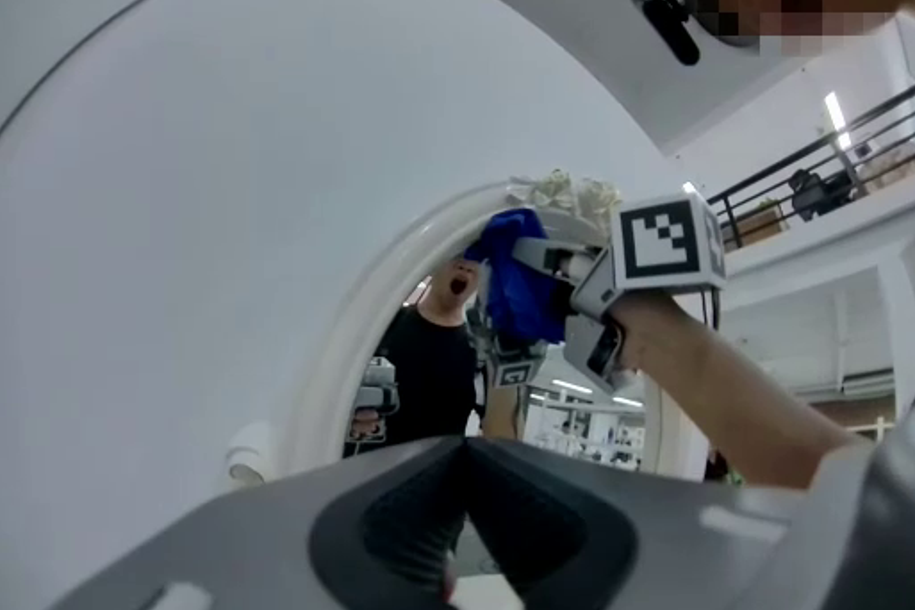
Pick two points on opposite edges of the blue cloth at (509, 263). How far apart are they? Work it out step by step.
Actual size ≈ 14.4 cm
Opposite edges: (498, 214), (527, 341)
Size in pixels = √((527 − 498)² + (341 − 214)²) = 130 px
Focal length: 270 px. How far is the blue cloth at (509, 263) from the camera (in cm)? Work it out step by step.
Distance = focal length × actual size / size in pixels = 270 × 14.4 / 130 = 29.9 cm
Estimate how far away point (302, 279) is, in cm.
21.2
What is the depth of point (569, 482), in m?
0.065
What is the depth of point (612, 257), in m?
0.188
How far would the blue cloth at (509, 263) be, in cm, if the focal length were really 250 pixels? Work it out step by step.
Distance = focal length × actual size / size in pixels = 250 × 14.4 / 130 = 27.7 cm
